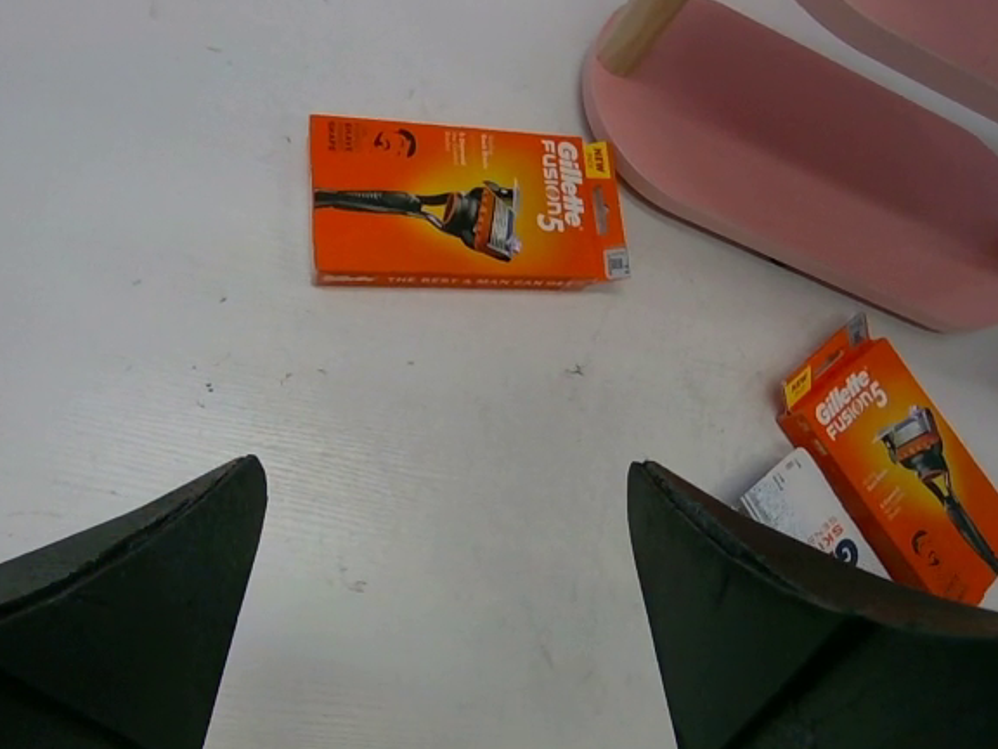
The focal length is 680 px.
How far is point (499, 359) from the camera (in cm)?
42.2
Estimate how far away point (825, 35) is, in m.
0.559
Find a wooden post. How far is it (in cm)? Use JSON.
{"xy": [626, 37], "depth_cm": 43.2}
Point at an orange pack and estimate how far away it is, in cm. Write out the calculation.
Location: (418, 203)
Opposite edges: (314, 200), (617, 205)
Span in pixels = sqrt((617 - 314)**2 + (205 - 200)**2) = 303 px
Actual span ~ 19.3 cm
Distance = focal length * actual span / span in pixels = 680 * 19.3 / 303 = 43.3 cm
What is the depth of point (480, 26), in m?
0.473
